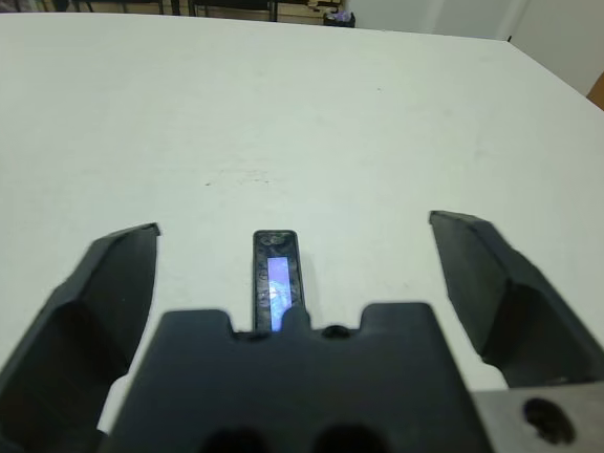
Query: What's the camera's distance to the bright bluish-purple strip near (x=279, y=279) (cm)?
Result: about 16.3 cm
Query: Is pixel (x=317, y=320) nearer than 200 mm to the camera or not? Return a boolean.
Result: true
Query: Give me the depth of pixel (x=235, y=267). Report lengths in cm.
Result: about 18.9 cm
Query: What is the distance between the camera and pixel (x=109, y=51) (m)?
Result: about 0.382 m
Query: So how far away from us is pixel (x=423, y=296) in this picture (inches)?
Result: about 7.4 in
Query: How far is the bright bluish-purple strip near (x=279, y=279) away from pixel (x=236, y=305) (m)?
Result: about 0.031 m
